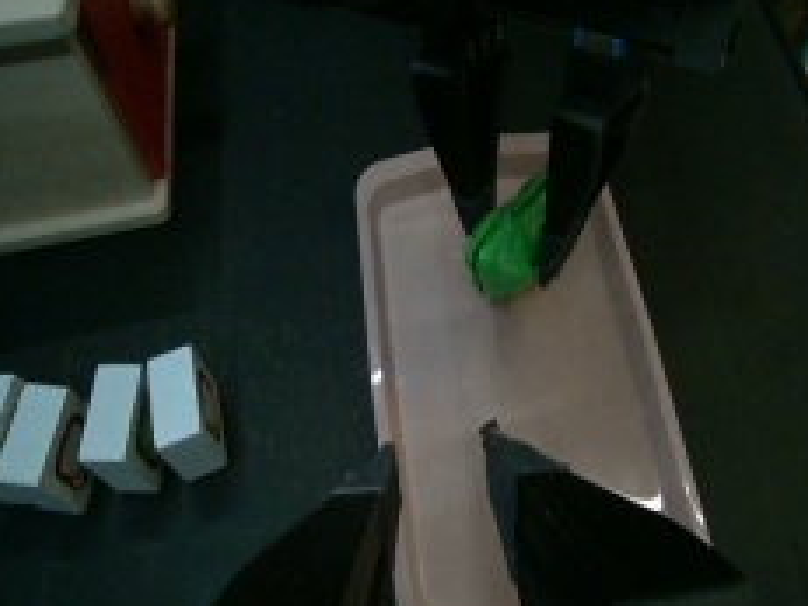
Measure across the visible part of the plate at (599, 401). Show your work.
True span ≈ 16.1 cm
Edges: (374, 419), (665, 383)
Apparent span = √((665 − 374)² + (419 − 383)²) = 293 px
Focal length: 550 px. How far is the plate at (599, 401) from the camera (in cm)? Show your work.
Distance = focal length × true span ÷ apparent span = 550 × 16.1 ÷ 293 = 30.2 cm
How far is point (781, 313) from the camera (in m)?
0.333
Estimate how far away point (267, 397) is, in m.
0.320
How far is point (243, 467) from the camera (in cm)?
30.7
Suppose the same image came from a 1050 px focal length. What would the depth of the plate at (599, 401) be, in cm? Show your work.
Distance = focal length × true span ÷ apparent span = 1050 × 16.1 ÷ 293 = 57.7 cm
